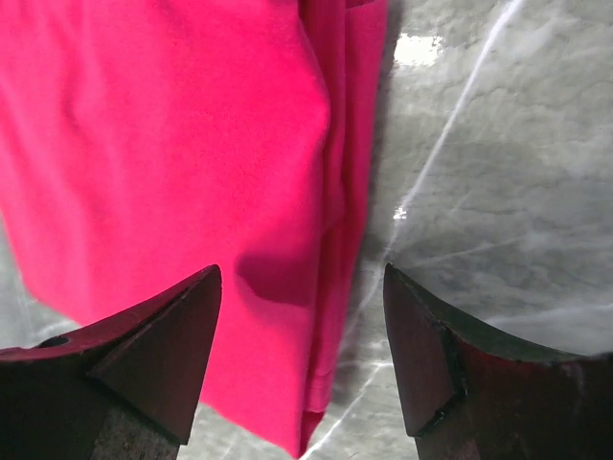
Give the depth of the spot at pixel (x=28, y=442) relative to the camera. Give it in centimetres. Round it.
about 6 cm
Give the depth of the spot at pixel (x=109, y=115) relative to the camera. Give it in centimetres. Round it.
about 15 cm
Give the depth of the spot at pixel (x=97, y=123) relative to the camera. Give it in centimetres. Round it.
about 16 cm
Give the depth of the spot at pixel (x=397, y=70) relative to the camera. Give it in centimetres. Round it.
about 12 cm
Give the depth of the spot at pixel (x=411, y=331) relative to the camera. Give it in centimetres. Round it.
about 10 cm
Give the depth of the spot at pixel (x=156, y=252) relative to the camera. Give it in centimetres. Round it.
about 17 cm
